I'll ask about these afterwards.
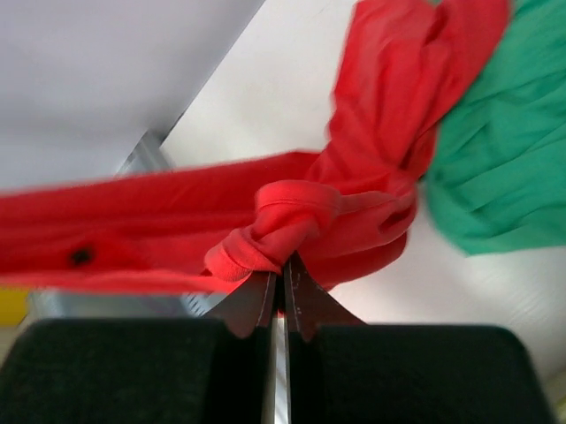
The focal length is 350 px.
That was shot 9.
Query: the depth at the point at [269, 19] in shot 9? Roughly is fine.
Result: 63 cm
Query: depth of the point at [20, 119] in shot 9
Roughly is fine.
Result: 60 cm
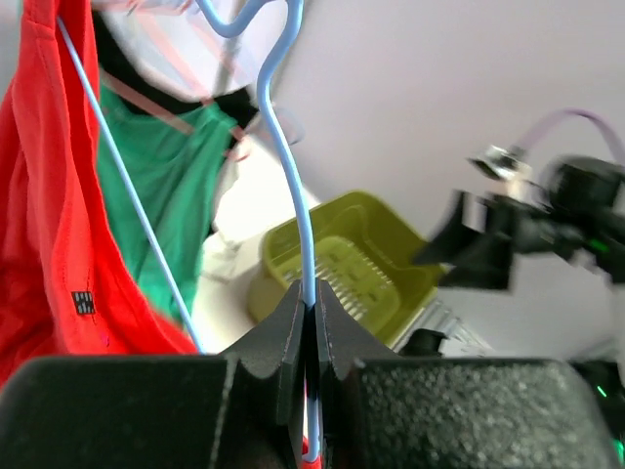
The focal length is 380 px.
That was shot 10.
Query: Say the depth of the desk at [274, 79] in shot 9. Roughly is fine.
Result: 60 cm
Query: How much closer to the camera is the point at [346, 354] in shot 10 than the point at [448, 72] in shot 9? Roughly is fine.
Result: 29 cm
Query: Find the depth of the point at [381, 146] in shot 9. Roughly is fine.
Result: 40 cm
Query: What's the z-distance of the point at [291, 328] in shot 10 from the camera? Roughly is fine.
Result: 9 cm
